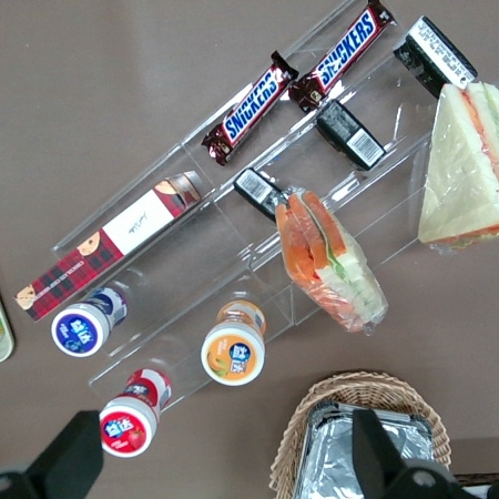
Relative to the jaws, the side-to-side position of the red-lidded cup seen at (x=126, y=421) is eleven centimetres to the left.
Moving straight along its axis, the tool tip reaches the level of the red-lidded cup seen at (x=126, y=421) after twenty-two centimetres.
